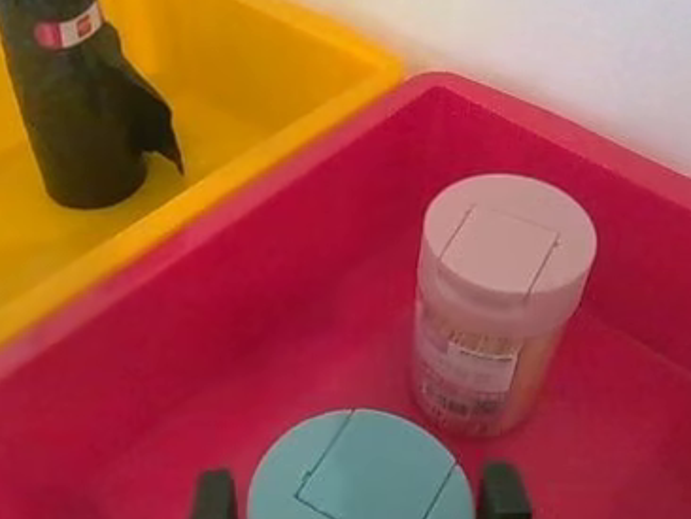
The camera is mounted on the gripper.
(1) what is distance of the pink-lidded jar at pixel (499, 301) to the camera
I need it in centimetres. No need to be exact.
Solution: 20 centimetres
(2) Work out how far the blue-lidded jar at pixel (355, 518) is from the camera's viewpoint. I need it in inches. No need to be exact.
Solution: 6 inches
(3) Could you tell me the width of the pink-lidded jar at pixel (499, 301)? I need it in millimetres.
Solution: 45 millimetres
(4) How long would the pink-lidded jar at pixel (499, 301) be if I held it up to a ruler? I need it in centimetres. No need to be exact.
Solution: 9 centimetres
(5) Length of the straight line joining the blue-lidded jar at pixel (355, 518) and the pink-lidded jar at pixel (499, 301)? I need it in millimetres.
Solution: 77 millimetres
